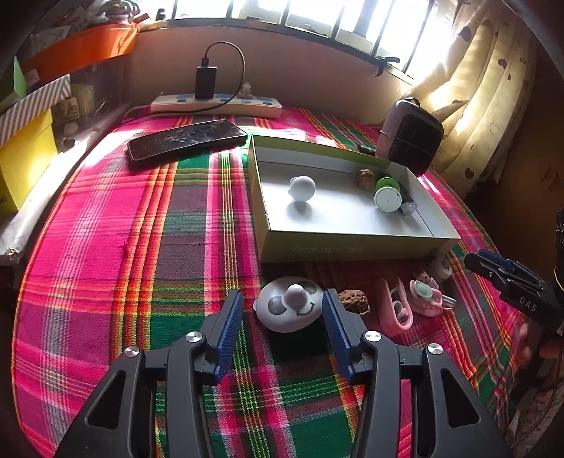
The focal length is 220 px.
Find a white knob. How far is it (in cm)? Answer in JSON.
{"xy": [294, 296], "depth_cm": 12.2}
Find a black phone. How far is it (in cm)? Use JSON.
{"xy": [187, 140], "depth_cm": 23.5}
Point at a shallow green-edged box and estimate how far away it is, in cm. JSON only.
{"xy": [339, 224], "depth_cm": 20.7}
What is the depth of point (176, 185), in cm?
19.5
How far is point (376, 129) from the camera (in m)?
0.56
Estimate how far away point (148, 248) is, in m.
0.14
